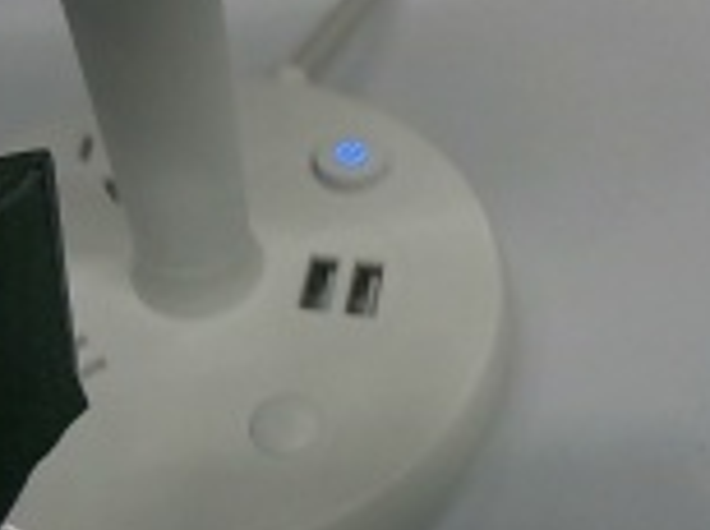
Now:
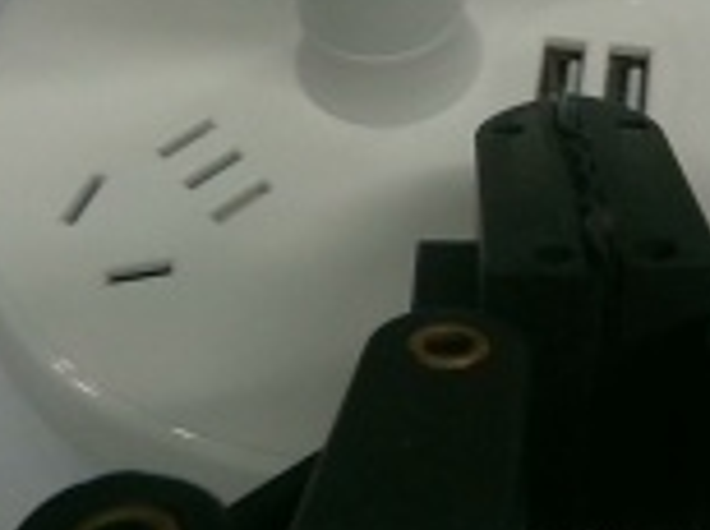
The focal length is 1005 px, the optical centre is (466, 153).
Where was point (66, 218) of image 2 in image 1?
out of view
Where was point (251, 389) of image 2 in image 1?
[82, 505]
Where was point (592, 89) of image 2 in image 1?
[341, 291]
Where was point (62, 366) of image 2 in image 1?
out of view
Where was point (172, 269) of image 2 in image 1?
hidden
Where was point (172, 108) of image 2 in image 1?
hidden
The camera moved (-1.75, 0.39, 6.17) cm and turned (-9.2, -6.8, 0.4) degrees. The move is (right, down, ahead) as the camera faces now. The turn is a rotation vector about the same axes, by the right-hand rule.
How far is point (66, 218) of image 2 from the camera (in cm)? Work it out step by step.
In image 1: out of view, so can't triangulate
Depth ≈ 12.1 cm
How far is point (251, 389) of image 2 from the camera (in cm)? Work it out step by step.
In image 1: (82, 505)
Lens distortion: small
Corrected for the turn = (82, 505) rotated by (9.2, 6.8, -0.4) degrees = (228, 325)
Parallax in y = 325 − 389 = -64 px
Pixels from centre = 325 − 153 = 172 px
Depth = (focal length × move down − pixels from centre × move ahead) / parallax = (1005 × 0.39 − 172 × 6.17) / (-64) = (391.95 − 1061.24) / (-64) = -669.29 / (-64) = 10.5 cm
